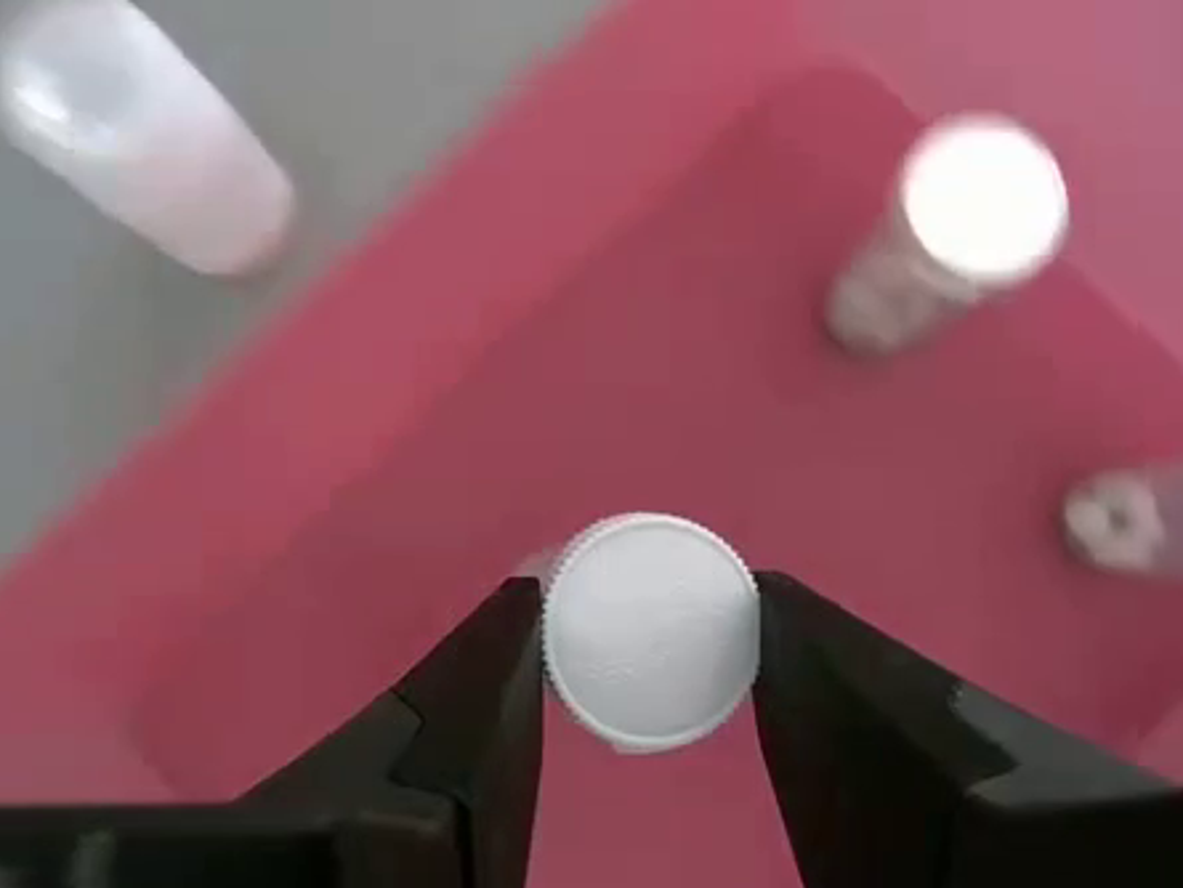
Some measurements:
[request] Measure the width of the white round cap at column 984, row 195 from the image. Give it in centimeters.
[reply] 2.6cm
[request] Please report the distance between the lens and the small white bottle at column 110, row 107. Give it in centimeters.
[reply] 14.4cm
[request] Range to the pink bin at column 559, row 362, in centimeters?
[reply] 19.4cm
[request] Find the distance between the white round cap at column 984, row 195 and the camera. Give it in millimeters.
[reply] 130mm
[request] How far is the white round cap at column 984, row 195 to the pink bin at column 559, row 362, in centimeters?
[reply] 9.3cm
